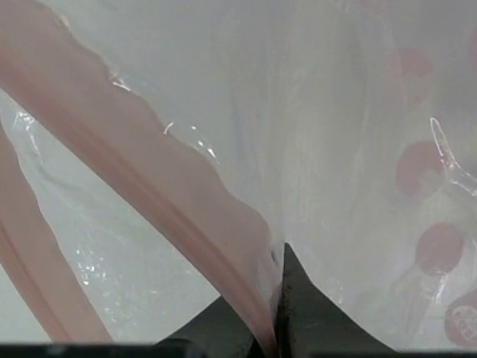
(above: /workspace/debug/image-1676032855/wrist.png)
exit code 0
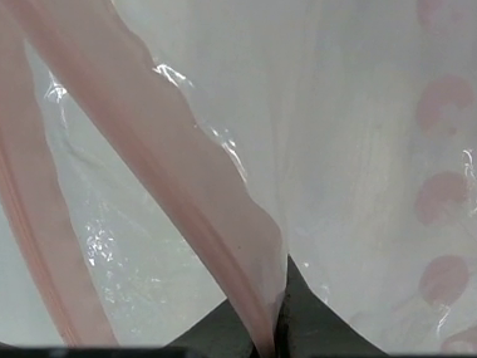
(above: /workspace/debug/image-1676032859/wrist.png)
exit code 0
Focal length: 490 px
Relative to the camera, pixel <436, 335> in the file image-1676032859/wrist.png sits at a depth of 32.0 centimetres.
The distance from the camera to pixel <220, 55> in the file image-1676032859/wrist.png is 34.0 centimetres.
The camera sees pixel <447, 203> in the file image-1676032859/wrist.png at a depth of 30.7 centimetres.
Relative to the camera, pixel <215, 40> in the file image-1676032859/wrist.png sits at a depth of 33.9 centimetres.
